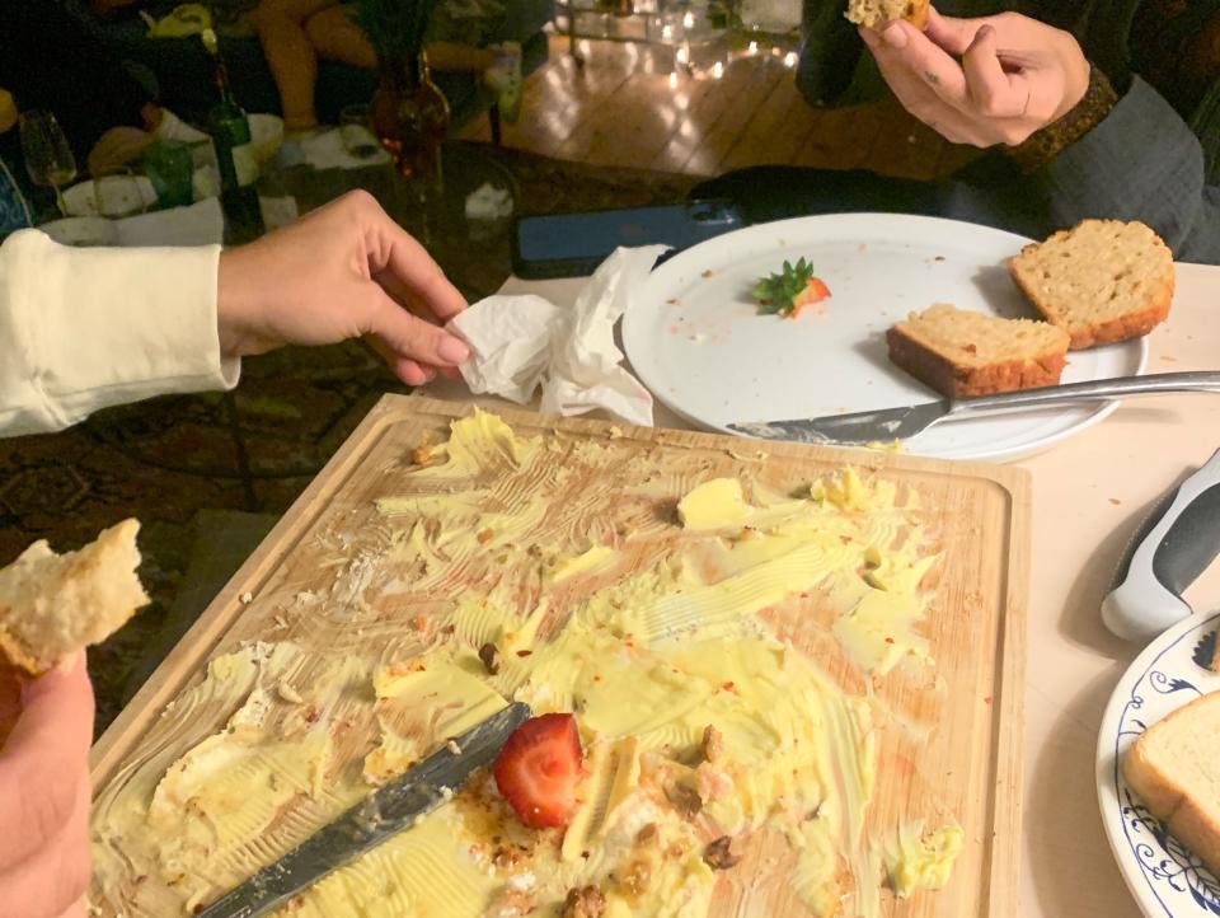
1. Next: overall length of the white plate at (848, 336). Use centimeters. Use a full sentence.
The physical length of the white plate at (848, 336) comes to roughly 27 cm.
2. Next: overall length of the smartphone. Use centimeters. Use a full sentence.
The physical length of the smartphone comes to roughly 13 cm.
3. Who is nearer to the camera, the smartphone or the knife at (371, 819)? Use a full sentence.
In this photo, of the smartphone and the knife at (371, 819), the one closer to the camera is the knife.
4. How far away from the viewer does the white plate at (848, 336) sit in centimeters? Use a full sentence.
Seen from the camera, the white plate at (848, 336) lies at a depth of 84 cm.
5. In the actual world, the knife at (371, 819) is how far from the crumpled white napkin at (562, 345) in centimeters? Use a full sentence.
The actual distance between the knife at (371, 819) and the crumpled white napkin at (562, 345) is close to 27 cm.
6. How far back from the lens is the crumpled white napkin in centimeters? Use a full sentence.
From the lens, the crumpled white napkin is about 80 cm away.
